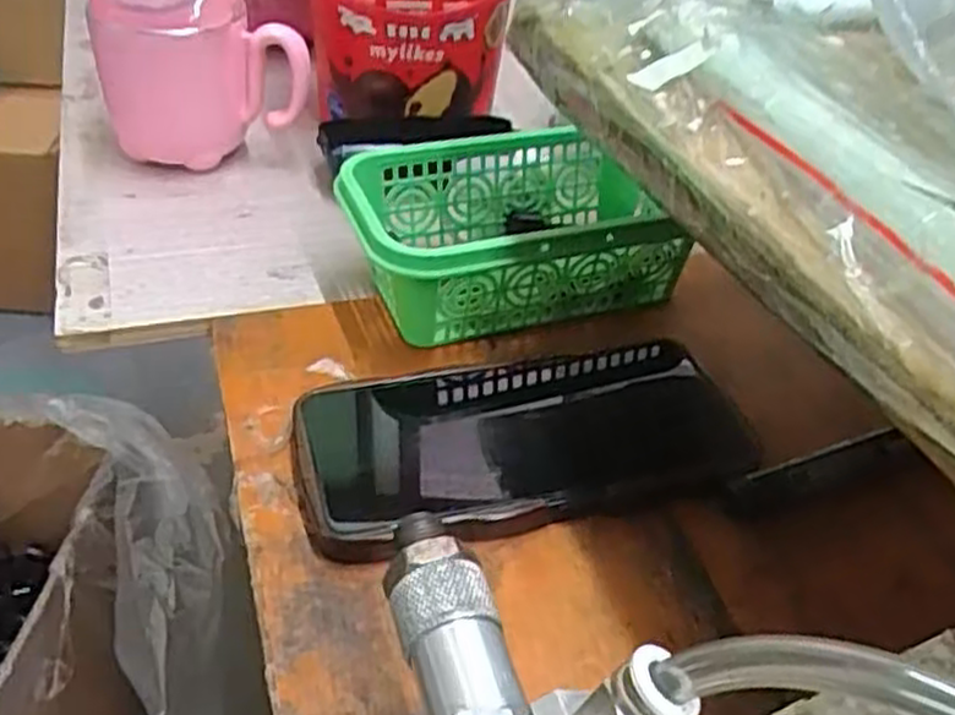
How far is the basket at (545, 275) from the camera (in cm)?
41.5
